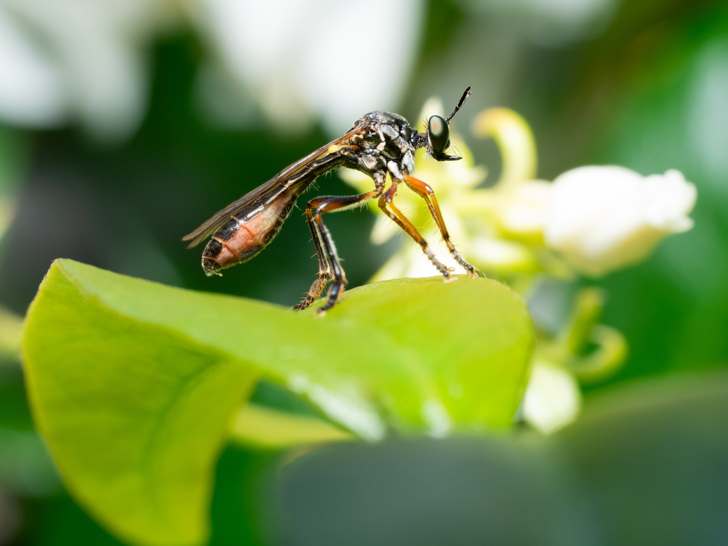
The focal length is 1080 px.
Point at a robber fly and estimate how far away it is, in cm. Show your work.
Pixel: (348, 151)
Endpoints: (204, 255), (468, 96)
Apparent size = sqrt((468 - 204)^2 + (255 - 96)^2) = 308 px
Actual size: about 1.6 cm
Distance = focal length * actual size / apparent size = 1080 * 1.6 / 308 = 5.6 cm
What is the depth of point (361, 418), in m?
0.032
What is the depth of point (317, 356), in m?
0.032
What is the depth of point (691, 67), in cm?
6.8
